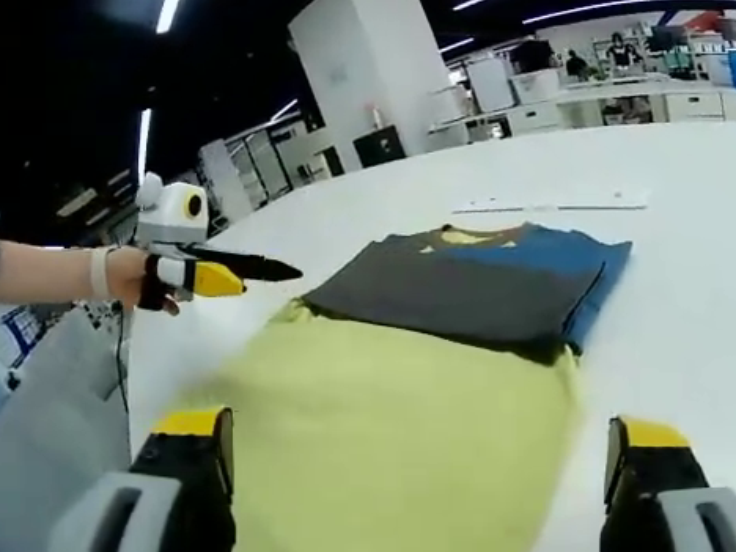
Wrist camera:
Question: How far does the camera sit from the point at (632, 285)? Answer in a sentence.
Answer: The image puts the point at (632, 285) at a depth of 20.1 cm.

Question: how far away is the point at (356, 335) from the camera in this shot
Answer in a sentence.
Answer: From where the picture was taken, the point at (356, 335) is about 31.1 cm away.

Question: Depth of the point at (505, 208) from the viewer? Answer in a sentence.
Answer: The distance between the camera and the point at (505, 208) comes out to 43.6 cm.

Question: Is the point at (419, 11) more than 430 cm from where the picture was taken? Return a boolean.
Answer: false

